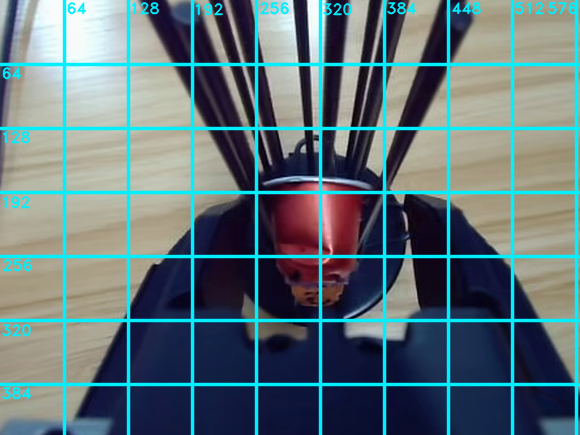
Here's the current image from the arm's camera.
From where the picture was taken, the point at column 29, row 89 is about 289 mm away.
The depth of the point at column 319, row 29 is 288 mm.
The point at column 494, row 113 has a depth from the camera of 263 mm.
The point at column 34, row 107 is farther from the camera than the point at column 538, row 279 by 56 mm.
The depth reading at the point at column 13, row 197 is 264 mm.
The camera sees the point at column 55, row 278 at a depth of 247 mm.
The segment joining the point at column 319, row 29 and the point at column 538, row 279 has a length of 231 mm.
